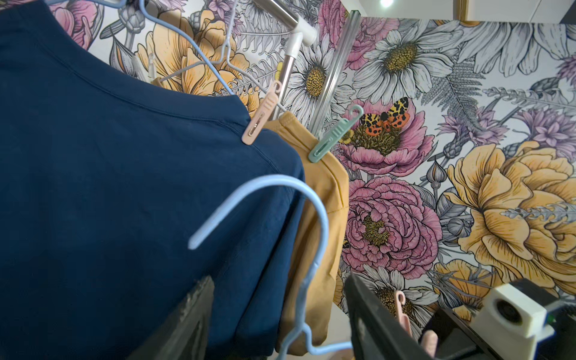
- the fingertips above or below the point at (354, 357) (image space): above
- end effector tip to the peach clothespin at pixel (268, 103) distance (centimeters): 16.7
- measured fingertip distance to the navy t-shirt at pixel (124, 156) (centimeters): 22.3
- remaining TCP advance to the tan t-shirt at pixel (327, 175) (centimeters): 15.5
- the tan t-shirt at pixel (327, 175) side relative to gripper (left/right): right
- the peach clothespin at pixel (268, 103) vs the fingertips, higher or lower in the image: higher
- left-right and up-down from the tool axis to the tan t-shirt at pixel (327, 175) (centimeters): right 5.4, down 2.3
